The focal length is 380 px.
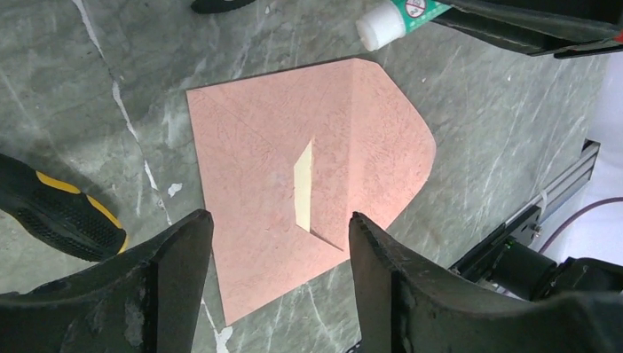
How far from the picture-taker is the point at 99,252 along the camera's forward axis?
16.4 cm

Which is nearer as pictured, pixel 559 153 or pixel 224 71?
pixel 224 71

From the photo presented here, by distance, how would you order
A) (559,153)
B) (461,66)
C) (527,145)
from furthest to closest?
(559,153), (527,145), (461,66)

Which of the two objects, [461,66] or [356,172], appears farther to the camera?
[461,66]

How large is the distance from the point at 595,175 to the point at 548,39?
595 millimetres

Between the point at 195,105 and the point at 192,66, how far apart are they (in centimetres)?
2.0

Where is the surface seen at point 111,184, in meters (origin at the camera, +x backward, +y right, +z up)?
(-0.180, -0.097, -0.004)

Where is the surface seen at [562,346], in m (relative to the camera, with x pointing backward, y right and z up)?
(-0.037, 0.024, -0.016)

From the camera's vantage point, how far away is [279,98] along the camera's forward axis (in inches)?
8.63

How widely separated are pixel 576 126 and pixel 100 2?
23.97 inches

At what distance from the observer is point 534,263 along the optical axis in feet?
1.58

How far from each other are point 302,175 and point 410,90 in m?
0.11

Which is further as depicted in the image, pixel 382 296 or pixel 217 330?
pixel 217 330

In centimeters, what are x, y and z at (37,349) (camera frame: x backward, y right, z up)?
(-5.0, -3.7, -2.4)

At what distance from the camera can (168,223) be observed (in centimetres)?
20.8

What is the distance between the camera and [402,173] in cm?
30.5

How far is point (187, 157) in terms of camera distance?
0.656 feet

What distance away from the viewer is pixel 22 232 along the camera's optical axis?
0.16 meters

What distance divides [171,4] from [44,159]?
0.286 feet

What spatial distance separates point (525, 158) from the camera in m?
0.48

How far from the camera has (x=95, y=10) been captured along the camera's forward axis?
0.491 ft

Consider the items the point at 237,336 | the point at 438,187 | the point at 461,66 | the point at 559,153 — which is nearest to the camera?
the point at 237,336

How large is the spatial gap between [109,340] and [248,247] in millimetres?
184
